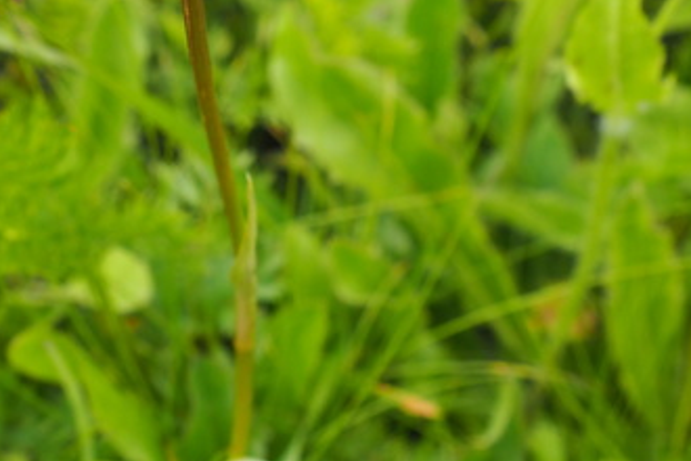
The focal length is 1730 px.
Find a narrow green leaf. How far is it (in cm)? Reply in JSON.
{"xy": [643, 306], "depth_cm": 24.4}
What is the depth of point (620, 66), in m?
0.213
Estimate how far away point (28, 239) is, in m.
0.213
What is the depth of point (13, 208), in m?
0.212
